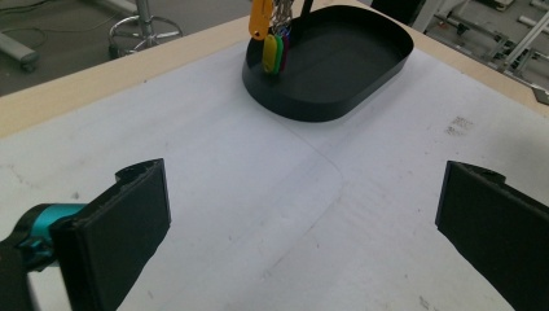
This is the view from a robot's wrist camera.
Input: How far does pixel (x=500, y=17) lie from the point of view of this shot?
Output: 101.1 in
Input: How far does the black oval metal tray located at (x=361, y=64) lie from the point of view of this shot?
Output: 16.5 in
Input: How far does pixel (x=196, y=205) lie from the point of view of this shot?
Output: 9.0 in
Input: How far does pixel (x=156, y=180) lie from the point of view of this shot?
Output: 3.2 in
Input: How far does pixel (x=42, y=148) lie from the point of view of this shot?
Output: 9.4 in
